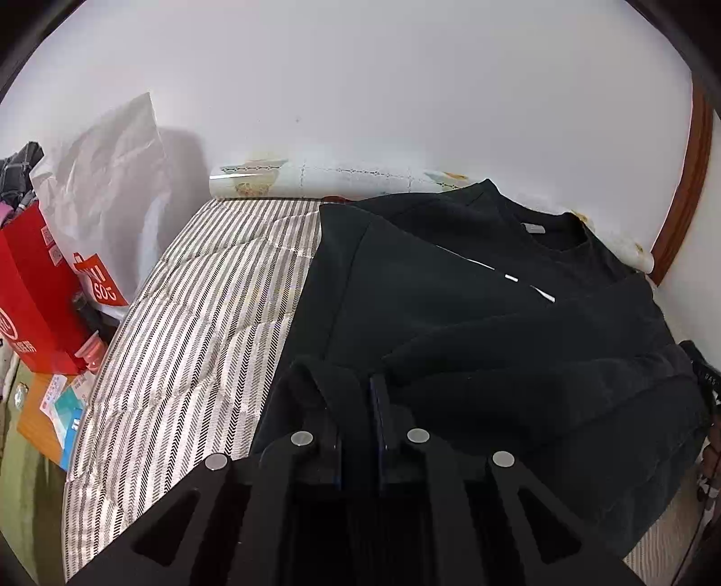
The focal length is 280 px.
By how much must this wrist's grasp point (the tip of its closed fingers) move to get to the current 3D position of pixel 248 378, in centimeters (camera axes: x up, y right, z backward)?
(-0.3, -6.1, -1.6)

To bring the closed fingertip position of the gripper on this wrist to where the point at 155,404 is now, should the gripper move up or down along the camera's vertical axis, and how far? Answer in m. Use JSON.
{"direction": "down", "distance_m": 0.020}

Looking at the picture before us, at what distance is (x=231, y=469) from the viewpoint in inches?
2.58

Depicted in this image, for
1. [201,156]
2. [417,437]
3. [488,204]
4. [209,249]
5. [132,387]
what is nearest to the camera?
[417,437]

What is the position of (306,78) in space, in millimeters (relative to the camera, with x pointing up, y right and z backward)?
(276, -59, -236)

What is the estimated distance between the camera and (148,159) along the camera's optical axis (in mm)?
220

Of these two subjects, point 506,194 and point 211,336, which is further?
point 506,194

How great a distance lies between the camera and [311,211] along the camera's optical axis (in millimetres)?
289

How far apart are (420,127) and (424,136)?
1.4 centimetres

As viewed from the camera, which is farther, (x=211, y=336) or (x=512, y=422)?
(x=211, y=336)

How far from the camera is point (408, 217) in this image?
24.7 centimetres

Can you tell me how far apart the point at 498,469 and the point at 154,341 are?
20.2 cm

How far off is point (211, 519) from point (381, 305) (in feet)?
0.482

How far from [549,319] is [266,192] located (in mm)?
310

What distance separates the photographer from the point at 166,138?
26.2 cm

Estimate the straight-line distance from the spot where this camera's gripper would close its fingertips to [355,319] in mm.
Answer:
46

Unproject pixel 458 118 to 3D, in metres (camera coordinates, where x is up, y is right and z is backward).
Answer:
(0.244, 0.130, -0.269)

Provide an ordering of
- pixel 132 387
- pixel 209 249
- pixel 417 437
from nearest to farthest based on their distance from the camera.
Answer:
pixel 417 437, pixel 132 387, pixel 209 249

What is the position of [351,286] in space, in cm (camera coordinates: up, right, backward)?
(1.7, -0.3, -18.1)

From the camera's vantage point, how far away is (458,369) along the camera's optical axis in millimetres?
150

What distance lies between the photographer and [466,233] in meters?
0.246

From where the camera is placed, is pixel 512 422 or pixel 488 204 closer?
pixel 512 422

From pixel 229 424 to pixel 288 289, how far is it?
108mm

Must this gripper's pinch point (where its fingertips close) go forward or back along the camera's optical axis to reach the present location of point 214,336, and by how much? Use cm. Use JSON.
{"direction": "forward", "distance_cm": 3.3}

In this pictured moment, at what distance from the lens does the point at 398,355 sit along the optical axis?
0.150 metres

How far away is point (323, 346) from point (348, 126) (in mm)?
277

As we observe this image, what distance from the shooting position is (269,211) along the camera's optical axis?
0.282m
